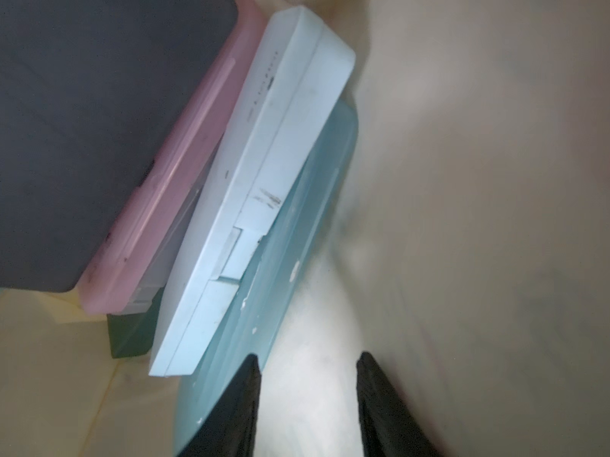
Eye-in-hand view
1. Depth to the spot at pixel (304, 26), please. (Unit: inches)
approximately 3.8 inches
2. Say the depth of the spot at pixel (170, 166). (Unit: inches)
approximately 5.6 inches
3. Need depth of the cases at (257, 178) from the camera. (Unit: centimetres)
approximately 12.1 centimetres
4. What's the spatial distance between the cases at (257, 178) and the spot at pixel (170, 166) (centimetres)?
approximately 5.6 centimetres
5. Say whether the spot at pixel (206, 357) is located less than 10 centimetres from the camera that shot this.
no
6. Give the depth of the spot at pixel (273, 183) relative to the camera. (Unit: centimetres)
approximately 12.5 centimetres
